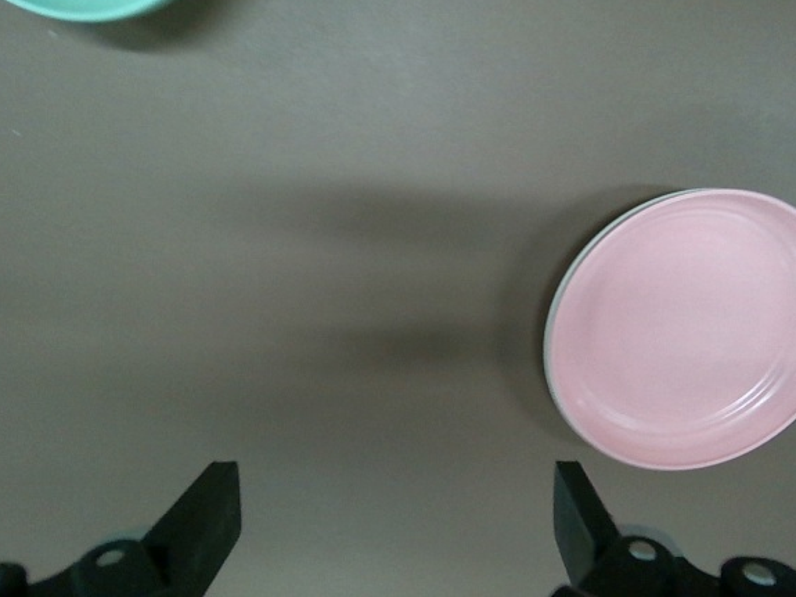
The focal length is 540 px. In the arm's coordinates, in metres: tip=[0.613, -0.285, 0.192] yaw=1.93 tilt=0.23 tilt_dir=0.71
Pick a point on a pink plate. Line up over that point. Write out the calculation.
Pink plate: at (697, 320)
Going straight down, the gripper lands at: (391, 277)
Offset right in the image ≈ 0.209 m
Offset up in the image ≈ -0.038 m
Image right, in the arm's axes = (cos(yaw), sin(yaw)) = (cos(1.93), sin(1.93)) = (-0.352, 0.936)
Image up, in the arm's axes = (-sin(yaw), cos(yaw)) = (-0.936, -0.352)
Move = offset right × image right + offset up × image up = 0.209 × (-0.352, 0.936) + (-0.038) × (-0.936, -0.352) = (-0.038, 0.209) m
New position = tip + move = (0.613, -0.285) + (-0.038, 0.209) = (0.575, -0.076) m
Length of the move = √((-0.038)² + 0.209²) = 0.212 m
Already lined up (within 0.02 m)? 0.212 ≥ 0.02, so no
